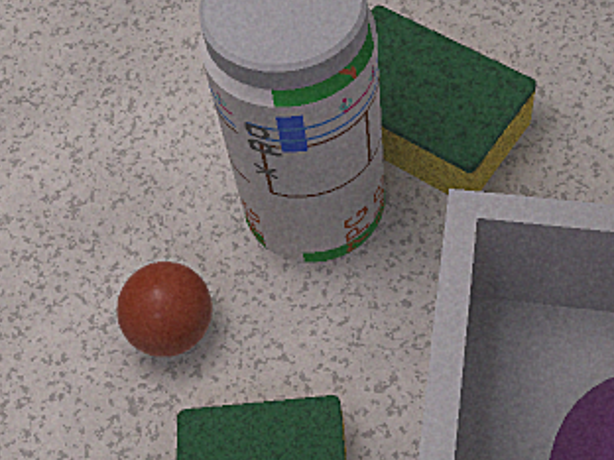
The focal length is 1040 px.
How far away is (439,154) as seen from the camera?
0.487m

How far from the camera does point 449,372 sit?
390 millimetres

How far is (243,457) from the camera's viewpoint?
434mm

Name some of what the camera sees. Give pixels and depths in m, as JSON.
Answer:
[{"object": "sponge", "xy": [445, 105], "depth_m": 0.498}, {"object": "jar", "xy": [298, 97], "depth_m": 0.387}, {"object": "ball", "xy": [164, 309], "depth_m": 0.453}]

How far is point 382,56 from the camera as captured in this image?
0.517 m

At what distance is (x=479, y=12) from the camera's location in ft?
1.875

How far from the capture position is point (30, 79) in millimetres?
576

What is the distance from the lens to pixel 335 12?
15.08 inches
